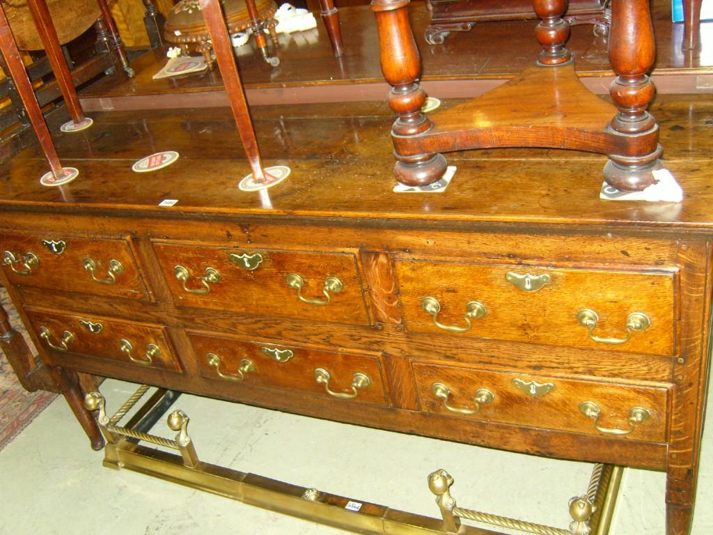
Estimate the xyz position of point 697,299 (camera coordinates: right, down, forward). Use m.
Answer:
(0.59, 0.05, 1.28)

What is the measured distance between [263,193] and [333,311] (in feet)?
1.00

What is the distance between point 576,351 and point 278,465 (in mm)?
1156

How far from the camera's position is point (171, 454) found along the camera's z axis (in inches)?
89.5

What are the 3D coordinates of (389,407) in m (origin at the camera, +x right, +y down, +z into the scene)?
(0.08, 0.33, 1.77)

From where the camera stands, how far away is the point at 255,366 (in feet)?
6.22

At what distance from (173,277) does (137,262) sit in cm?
10

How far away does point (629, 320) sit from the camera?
134 cm

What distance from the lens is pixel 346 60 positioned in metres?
2.14

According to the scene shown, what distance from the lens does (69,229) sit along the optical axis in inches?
74.0

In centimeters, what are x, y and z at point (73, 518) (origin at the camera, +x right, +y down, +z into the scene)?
(-85, 75, 222)

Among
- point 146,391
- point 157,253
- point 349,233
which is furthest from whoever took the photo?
point 146,391

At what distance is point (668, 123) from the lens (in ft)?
5.00

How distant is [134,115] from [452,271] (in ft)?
4.27

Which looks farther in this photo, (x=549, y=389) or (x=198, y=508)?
(x=198, y=508)

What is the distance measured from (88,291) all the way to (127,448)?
603 millimetres

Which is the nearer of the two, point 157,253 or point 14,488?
point 157,253

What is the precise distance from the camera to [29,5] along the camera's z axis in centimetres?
208

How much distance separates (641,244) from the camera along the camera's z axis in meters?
1.26

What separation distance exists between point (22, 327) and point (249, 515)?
1.58 m

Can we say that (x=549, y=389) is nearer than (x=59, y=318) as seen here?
Yes

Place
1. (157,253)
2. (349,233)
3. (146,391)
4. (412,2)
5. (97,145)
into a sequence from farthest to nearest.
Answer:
(412,2) → (146,391) → (97,145) → (157,253) → (349,233)

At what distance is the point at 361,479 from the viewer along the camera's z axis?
7.14 feet
